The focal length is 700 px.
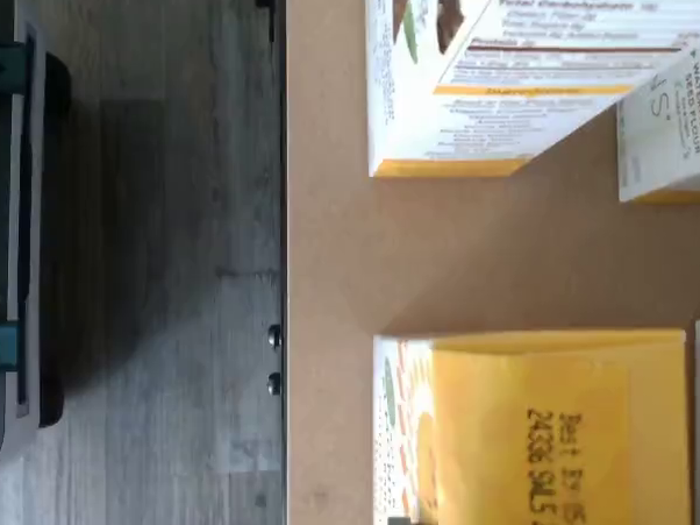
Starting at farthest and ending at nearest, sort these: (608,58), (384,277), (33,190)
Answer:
(33,190), (384,277), (608,58)

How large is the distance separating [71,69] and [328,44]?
82.2 cm

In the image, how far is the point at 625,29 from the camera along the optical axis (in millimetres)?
131

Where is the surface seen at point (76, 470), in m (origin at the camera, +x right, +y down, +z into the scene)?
(-0.354, 0.269, 0.914)

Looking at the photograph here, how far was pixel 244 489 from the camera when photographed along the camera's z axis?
3.055 ft

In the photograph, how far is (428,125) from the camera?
19.1 centimetres

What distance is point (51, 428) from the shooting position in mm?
918

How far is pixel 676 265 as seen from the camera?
0.26 metres

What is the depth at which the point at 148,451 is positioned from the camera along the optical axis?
92.5 centimetres

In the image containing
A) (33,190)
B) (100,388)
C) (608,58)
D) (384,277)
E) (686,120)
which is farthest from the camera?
(100,388)

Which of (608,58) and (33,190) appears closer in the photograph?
(608,58)

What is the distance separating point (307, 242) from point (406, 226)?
0.04 m

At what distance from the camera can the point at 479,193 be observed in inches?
10.19

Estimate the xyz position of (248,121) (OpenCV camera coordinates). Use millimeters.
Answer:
(-142, -196, 989)

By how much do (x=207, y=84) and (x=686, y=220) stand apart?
825 mm

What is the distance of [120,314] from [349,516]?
0.76m

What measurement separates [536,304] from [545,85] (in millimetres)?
115

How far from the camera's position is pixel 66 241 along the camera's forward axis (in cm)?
94.3

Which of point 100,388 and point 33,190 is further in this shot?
point 100,388

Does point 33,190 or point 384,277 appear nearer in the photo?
point 384,277

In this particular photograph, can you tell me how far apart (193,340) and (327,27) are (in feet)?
2.43

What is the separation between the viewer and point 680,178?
0.22m

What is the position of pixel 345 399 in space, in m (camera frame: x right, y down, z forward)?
(-0.001, 0.048, 0.246)
